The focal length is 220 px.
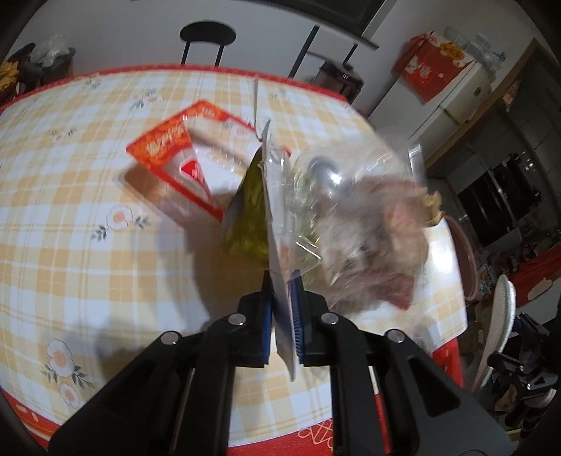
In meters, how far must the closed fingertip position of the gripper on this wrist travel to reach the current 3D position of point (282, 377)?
0.110

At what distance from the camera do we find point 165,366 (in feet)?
0.163

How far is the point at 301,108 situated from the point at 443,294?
438mm

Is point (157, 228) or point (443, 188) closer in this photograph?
point (157, 228)

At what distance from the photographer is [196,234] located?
0.202 meters

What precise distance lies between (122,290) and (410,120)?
5.794 feet

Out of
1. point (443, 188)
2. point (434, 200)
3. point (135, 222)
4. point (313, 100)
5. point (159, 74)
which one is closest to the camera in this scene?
point (135, 222)

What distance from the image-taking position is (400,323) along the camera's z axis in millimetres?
233

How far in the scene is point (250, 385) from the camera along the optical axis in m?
0.150

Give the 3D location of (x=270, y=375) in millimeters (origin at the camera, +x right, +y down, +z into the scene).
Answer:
(-9, 135, 161)

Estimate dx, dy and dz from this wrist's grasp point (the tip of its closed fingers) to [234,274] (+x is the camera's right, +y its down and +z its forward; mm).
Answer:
(-44, 12, 67)

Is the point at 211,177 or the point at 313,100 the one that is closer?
the point at 211,177

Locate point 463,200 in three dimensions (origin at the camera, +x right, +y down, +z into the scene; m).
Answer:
(2.707, -0.362, 2.345)

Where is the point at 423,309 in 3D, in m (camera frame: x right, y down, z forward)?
(0.214, 0.128, 0.256)

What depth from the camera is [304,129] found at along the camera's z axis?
0.357m

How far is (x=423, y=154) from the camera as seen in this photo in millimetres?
1476

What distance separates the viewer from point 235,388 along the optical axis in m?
0.144

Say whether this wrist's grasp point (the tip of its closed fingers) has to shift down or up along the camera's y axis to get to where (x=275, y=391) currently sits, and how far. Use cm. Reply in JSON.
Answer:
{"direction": "down", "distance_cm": 11.7}

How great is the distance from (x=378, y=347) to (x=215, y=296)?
15.1cm

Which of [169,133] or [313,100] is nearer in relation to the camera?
[169,133]

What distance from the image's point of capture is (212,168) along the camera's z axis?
24.6 centimetres

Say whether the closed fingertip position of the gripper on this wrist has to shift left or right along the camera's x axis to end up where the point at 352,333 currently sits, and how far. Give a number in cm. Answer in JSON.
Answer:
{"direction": "right", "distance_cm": 2.6}

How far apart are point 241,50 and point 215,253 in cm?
129.2

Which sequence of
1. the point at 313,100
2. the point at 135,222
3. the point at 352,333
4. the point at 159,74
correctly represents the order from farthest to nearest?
the point at 313,100 > the point at 159,74 > the point at 135,222 > the point at 352,333

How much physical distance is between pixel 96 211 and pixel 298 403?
0.281m

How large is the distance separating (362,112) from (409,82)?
1.888ft

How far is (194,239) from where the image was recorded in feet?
0.653
